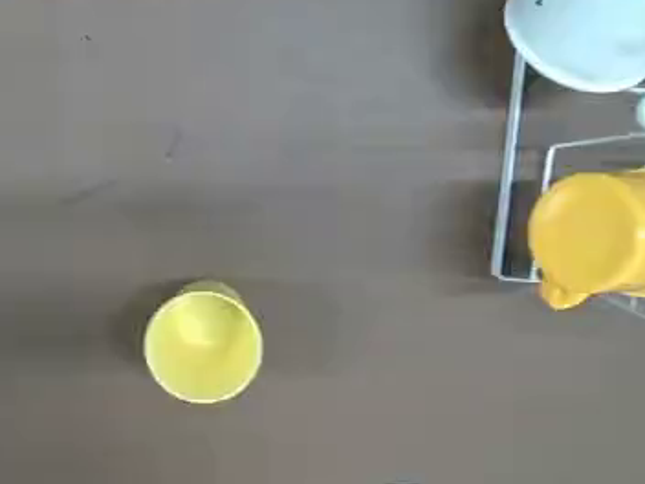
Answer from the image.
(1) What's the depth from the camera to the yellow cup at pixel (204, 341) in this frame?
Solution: roughly 47.5 centimetres
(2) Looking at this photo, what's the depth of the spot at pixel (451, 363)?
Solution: roughly 56.8 centimetres
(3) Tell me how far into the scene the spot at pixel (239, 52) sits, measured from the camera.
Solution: roughly 50.6 centimetres
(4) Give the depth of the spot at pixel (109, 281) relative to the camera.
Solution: roughly 52.4 centimetres
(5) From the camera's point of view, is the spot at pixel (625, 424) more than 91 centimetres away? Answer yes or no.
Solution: no
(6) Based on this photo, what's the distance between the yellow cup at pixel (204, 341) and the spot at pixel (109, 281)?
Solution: roughly 10.3 centimetres
